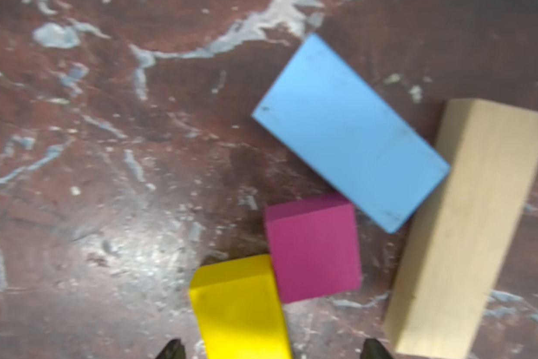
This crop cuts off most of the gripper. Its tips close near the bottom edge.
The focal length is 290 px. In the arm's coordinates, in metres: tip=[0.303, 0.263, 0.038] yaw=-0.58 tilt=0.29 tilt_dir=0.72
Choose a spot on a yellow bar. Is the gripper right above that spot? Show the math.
Yellow bar: pixel (234, 295)
Going straight down, the gripper lands at: (271, 330)
Gap right in the image ≈ -0.013 m
Gap up in the image ≈ 0.013 m
Image right, in the arm's axes = (cos(yaw), sin(yaw)) = (cos(-0.58), sin(-0.58)) = (0.836, -0.548)
Image up, in the arm's axes = (-sin(yaw), cos(yaw)) = (0.548, 0.836)
Move = gap right × image right + gap up × image up = -0.013 × (0.836, -0.548) + 0.013 × (0.548, 0.836) = (-0.004, 0.018) m
New position = tip + move = (0.303, 0.263) + (-0.004, 0.018) = (0.299, 0.281) m
Length of the move = √((-0.004)² + 0.018²) = 0.018 m
Lined up (within 0.02 m)? 0.018 < 0.02, so yes
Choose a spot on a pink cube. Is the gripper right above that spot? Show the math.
Pink cube: pixel (309, 226)
Going straight down, the gripper lands at: (271, 330)
Gap right in the image ≈ 0.012 m
Gap up in the image ≈ 0.037 m
Image right, in the arm's axes = (cos(yaw), sin(yaw)) = (cos(-0.58), sin(-0.58)) = (0.836, -0.548)
Image up, in the arm's axes = (-sin(yaw), cos(yaw)) = (0.548, 0.836)
Move = gap right × image right + gap up × image up = 0.012 × (0.836, -0.548) + 0.037 × (0.548, 0.836) = (0.030, 0.024) m
New position = tip + move = (0.303, 0.263) + (0.030, 0.024) = (0.333, 0.287) m
Length of the move = √(0.030² + 0.024²) = 0.038 m
Lined up (within 0.02 m)? 0.038 ≥ 0.02, so no
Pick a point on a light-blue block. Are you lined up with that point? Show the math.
Light-blue block: pixel (320, 109)
Going straight down, the gripper lands at: (271, 330)
Gap right in the image ≈ 0.014 m
Gap up in the image ≈ 0.072 m
Image right, in the arm's axes = (cos(yaw), sin(yaw)) = (cos(-0.58), sin(-0.58)) = (0.836, -0.548)
Image up, in the arm's axes = (-sin(yaw), cos(yaw)) = (0.548, 0.836)
Move = gap right × image right + gap up × image up = 0.014 × (0.836, -0.548) + 0.072 × (0.548, 0.836) = (0.051, 0.053) m
New position = tip + move = (0.303, 0.263) + (0.051, 0.053) = (0.354, 0.316) m
Length of the move = √(0.051² + 0.053²) = 0.074 m
Lined up (within 0.02 m)? 0.074 ≥ 0.02, so no
